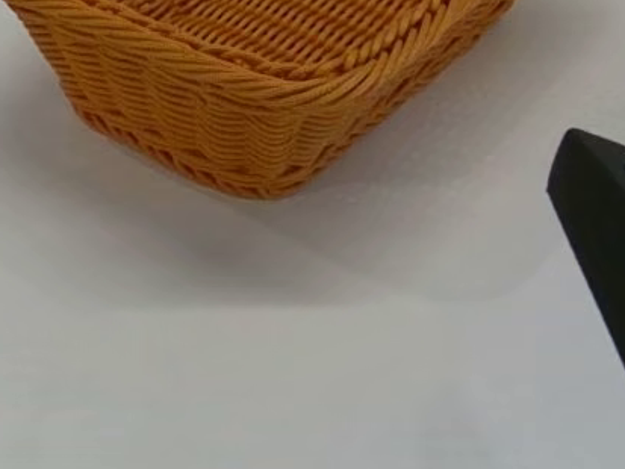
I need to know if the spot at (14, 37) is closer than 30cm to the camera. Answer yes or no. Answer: No
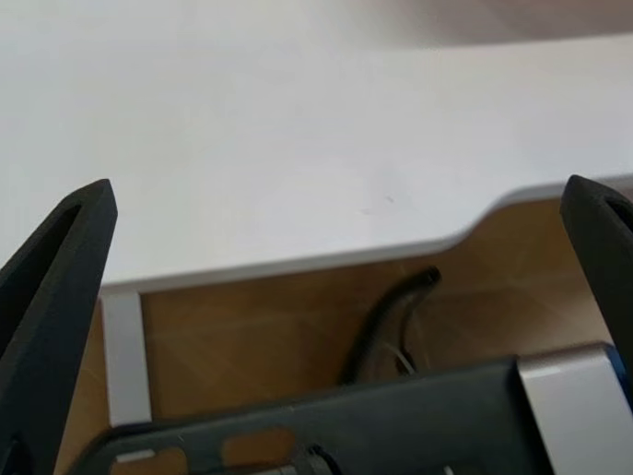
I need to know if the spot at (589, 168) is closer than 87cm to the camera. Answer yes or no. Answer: Yes
